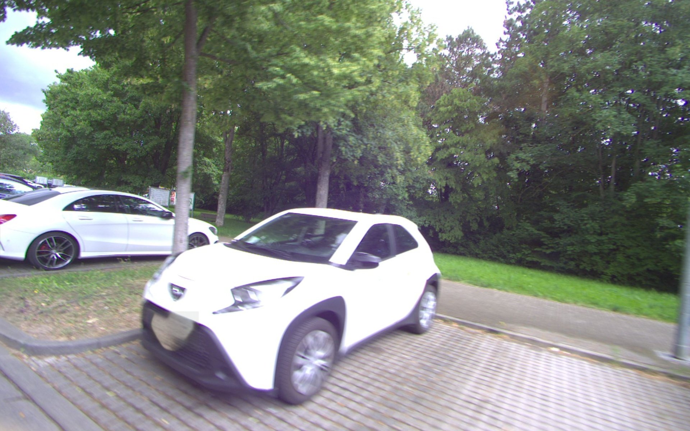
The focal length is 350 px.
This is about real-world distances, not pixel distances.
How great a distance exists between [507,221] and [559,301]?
17.5 metres

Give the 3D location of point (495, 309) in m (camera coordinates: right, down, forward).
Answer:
(2.63, 1.44, 6.29)

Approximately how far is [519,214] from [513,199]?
4.01 ft

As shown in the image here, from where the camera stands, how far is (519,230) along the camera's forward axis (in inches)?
835

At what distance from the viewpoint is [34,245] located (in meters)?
5.76

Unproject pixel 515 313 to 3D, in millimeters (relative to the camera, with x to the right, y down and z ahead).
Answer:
(2970, 1482, 6221)

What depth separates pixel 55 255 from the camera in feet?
19.7

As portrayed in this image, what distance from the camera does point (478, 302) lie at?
6.78 meters

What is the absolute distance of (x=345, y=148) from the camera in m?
12.8

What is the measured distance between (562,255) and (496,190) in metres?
5.07

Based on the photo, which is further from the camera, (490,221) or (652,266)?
(490,221)

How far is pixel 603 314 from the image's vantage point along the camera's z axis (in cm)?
696

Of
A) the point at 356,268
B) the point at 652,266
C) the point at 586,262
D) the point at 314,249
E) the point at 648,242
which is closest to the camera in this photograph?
the point at 356,268

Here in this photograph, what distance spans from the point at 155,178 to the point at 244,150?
7173 mm

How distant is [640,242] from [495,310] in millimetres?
15388

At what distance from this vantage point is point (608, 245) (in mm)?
17344

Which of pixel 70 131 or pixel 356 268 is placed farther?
pixel 70 131

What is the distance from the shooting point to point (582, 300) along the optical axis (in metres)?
7.85

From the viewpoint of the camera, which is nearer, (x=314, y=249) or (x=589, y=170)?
(x=314, y=249)

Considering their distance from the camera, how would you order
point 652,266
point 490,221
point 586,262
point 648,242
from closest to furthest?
point 652,266 < point 648,242 < point 586,262 < point 490,221

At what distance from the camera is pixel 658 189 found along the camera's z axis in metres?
14.2

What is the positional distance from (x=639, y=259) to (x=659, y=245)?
1362mm

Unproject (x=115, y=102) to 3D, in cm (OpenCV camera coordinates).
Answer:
(-1444, -736, 2214)
